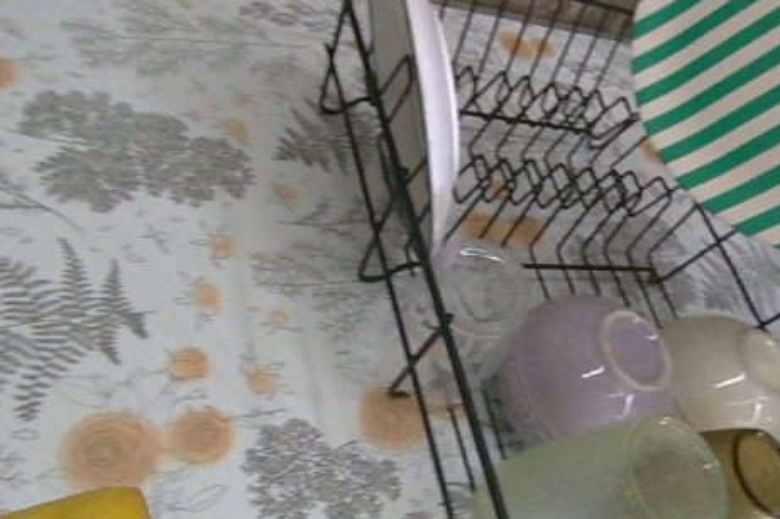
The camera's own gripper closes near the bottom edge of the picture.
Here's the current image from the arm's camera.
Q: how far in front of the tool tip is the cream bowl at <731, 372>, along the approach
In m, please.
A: ~0.286 meters
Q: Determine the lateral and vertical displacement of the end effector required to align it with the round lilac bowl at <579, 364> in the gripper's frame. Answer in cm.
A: 6.0 centimeters to the right and 13.3 centimeters down
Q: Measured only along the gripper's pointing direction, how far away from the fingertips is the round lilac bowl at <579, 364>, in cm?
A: ~23.6 centimeters
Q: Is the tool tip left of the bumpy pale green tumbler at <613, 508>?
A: yes
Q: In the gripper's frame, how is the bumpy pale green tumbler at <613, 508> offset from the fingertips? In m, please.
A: 0.059 meters to the right, 0.135 meters down and 0.132 meters forward
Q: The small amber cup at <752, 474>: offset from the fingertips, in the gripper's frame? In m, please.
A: 0.153 meters to the right, 0.183 meters down and 0.203 meters forward
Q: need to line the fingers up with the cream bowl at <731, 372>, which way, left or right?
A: right
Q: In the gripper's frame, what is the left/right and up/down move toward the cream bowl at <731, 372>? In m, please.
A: 0.169 meters to the right and 0.173 meters down
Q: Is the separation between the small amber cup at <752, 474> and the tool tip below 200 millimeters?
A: no
